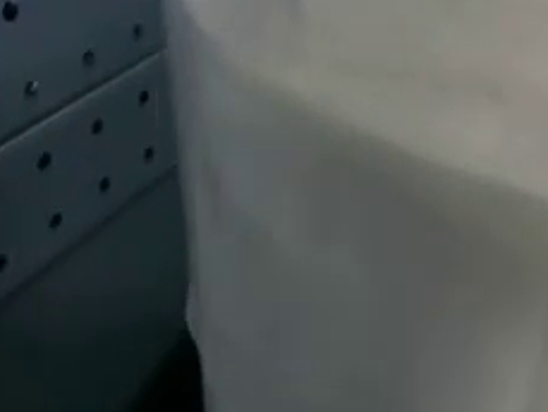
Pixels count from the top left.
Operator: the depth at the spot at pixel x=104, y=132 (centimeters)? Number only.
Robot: 30.8
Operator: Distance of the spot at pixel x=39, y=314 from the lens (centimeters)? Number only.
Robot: 27.7
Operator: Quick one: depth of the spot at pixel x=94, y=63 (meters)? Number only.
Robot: 0.294
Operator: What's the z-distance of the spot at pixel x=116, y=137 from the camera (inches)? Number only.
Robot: 12.4
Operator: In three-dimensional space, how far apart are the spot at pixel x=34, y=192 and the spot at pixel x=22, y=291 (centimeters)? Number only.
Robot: 3.3
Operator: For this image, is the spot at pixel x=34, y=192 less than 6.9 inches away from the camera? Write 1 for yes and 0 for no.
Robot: 0
